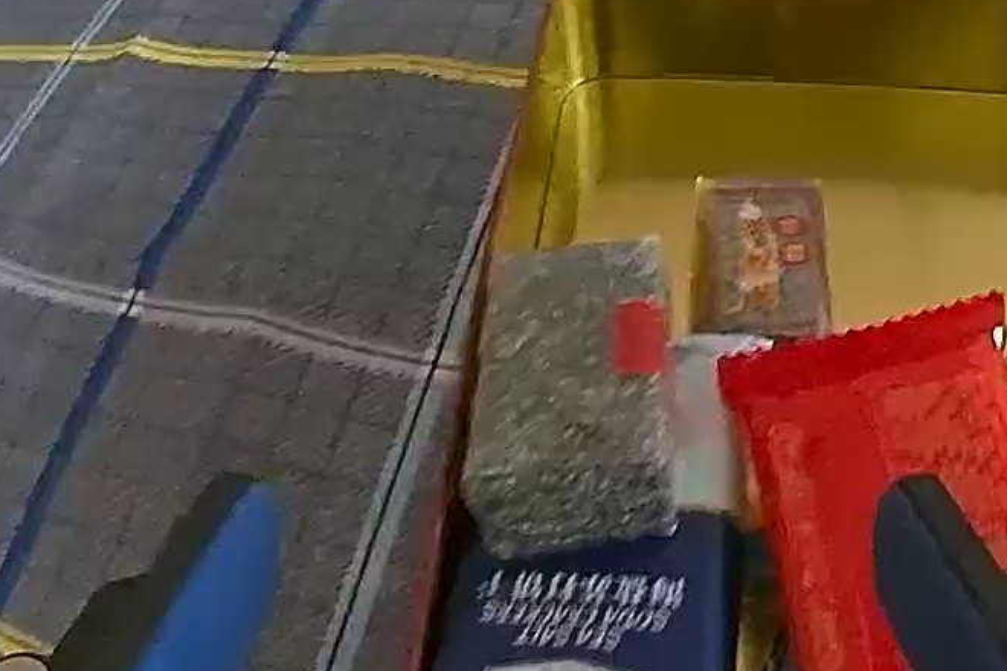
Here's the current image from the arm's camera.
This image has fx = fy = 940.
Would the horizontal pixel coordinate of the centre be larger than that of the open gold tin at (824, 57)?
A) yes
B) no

B

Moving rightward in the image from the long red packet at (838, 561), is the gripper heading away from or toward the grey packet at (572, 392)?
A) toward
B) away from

B

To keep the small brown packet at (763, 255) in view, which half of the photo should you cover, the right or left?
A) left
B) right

A

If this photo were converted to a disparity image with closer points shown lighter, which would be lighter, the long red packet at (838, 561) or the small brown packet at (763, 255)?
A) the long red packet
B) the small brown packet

A

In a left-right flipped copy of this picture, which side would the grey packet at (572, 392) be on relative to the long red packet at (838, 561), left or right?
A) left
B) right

B

